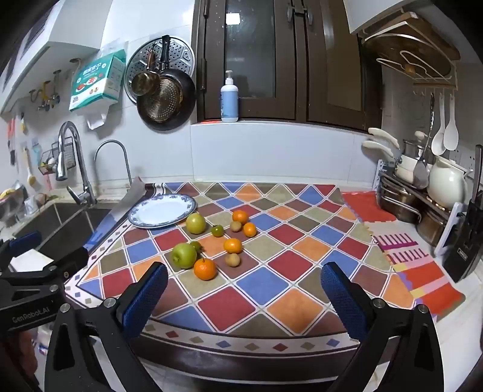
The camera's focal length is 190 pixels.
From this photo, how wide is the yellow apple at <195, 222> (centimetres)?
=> 5.1 centimetres
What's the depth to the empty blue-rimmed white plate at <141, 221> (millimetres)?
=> 470 millimetres
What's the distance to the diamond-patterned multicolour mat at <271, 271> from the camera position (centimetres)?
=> 33.4 centimetres
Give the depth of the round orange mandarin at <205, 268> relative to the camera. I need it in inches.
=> 11.9 inches
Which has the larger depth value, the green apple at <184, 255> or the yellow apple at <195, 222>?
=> the yellow apple
